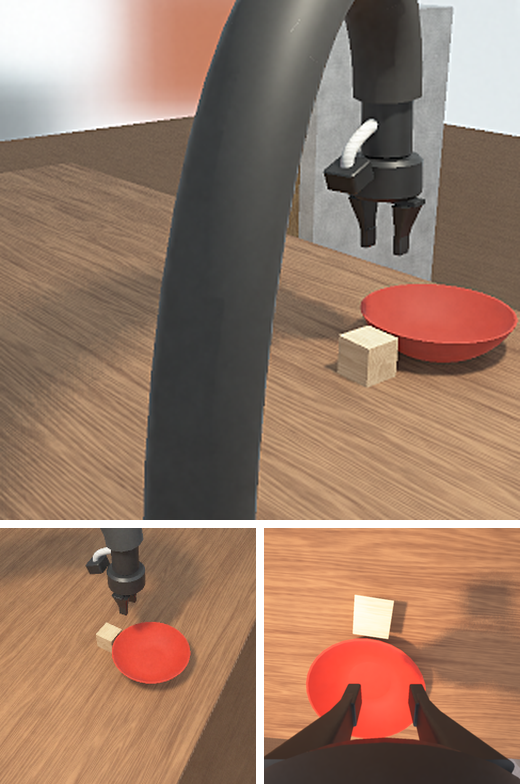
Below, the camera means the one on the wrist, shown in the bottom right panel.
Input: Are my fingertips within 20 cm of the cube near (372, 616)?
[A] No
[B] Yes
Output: B
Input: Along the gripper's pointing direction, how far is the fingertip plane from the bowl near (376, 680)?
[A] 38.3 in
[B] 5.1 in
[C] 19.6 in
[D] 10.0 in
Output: B
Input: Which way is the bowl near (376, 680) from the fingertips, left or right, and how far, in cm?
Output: Left 1.6 cm.
